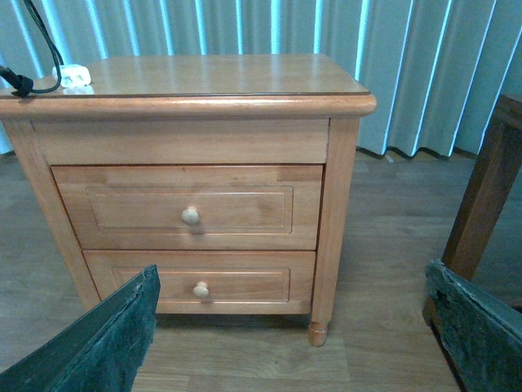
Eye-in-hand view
- So how long's the drawer at (122, 207) in centimetres?
- Around 37.0 cm
- Find the distance between the pale knob at (200, 290) and the drawer at (122, 207). (in centimetres)
- Around 18.3 cm
- What's the camera depth reading for the drawer at (122, 207) in centimetres?
- Around 47.4 cm
